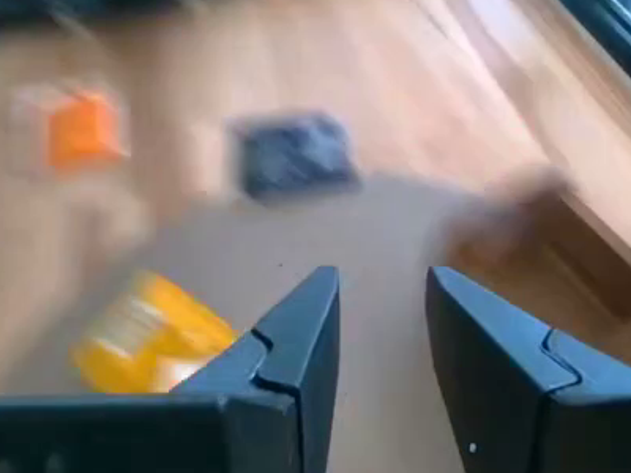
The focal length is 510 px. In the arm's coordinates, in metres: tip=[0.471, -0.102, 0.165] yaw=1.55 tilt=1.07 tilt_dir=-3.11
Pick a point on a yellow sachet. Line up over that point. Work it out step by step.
Yellow sachet: at (150, 331)
Spot straight below the gripper: (396, 468)
Error right in the image ≈ -0.127 m
Error up in the image ≈ 0.066 m
Image right, in the arm's axes = (cos(yaw), sin(yaw)) = (cos(1.55), sin(1.55)) = (0.021, 1.000)
Image up, in the arm's axes = (-sin(yaw), cos(yaw)) = (-1.000, 0.021)
Move = error right · image right + error up · image up = -0.127 · (0.021, 1.000) + 0.066 · (-1.000, 0.021) = (-0.069, -0.126) m
Target = tip + move = (0.471, -0.102) + (-0.069, -0.126) = (0.402, -0.228) m
Length of the move = √((-0.069)² + (-0.126)²) = 0.144 m
Lined up to begin with (within 0.02 m)? 0.144 ≥ 0.02, so no
